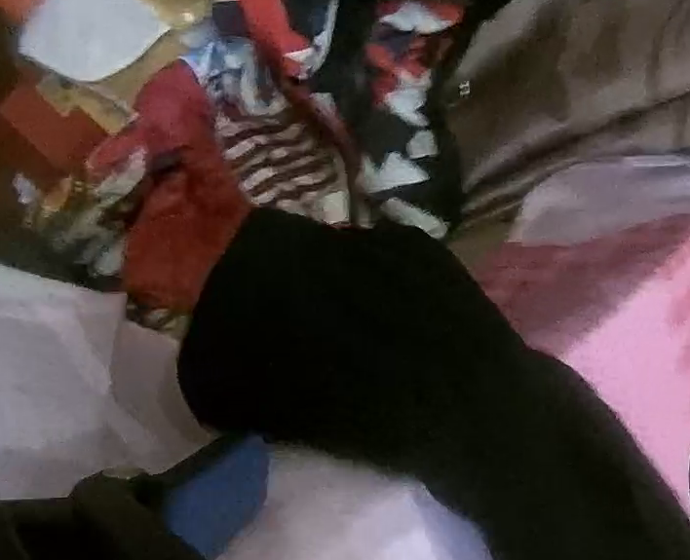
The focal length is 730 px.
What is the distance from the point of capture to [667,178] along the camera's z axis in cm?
47.9

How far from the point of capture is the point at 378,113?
588 mm

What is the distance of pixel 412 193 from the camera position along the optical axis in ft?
1.991

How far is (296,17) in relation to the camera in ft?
1.692

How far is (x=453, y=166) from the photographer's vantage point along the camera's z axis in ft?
2.052

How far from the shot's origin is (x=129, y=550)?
0.265 ft

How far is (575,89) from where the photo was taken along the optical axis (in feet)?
1.755

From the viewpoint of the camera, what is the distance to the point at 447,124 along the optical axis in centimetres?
64.0

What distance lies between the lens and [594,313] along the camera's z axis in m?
0.304
